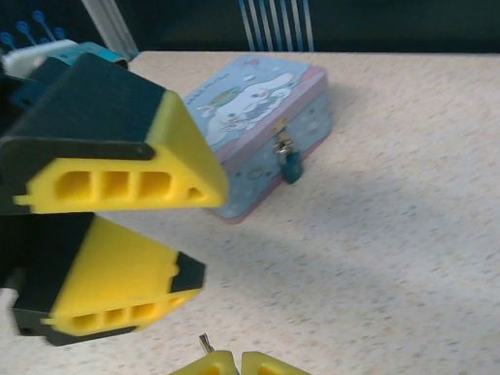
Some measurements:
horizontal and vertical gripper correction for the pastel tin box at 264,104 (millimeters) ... right by 26, up by 20
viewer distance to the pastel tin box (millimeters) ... 370
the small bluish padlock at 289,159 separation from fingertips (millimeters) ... 311
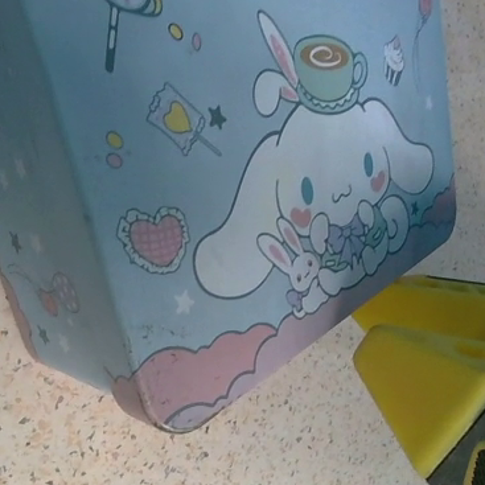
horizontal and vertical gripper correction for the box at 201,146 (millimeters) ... left by 3, up by 44
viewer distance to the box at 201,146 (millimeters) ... 125
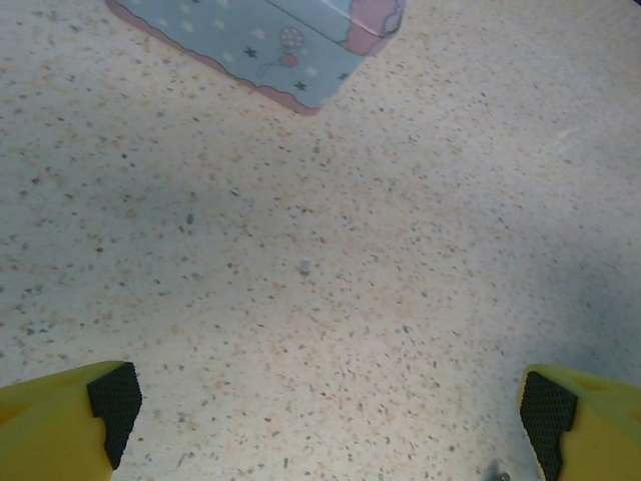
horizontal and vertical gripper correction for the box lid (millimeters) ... right by 14, up by 79
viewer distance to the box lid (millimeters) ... 163
